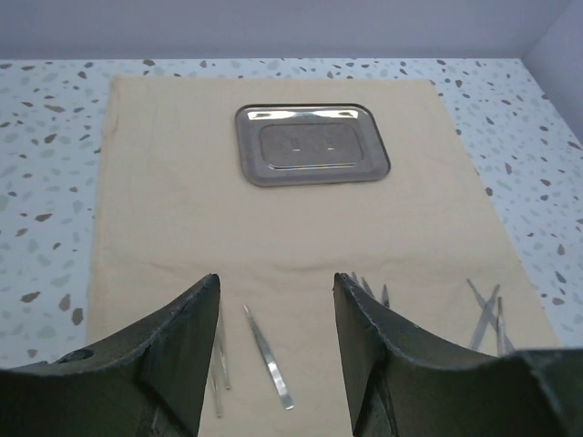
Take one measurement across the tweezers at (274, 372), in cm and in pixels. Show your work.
Actual size ~ 13.0 cm
Endpoints: (246, 305), (290, 409)
Size in the image = sqrt((290 - 246)**2 + (409 - 305)**2) = 113 px
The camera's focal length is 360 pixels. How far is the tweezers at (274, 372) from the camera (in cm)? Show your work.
Distance from the camera = focal length * actual size / size in the image = 360 * 13.0 / 113 = 41.4 cm
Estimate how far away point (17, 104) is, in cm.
53.6
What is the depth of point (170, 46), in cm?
63.6
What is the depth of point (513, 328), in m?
0.495
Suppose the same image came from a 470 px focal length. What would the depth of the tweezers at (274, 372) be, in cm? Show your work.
Distance from the camera = focal length * actual size / size in the image = 470 * 13.0 / 113 = 54.1 cm
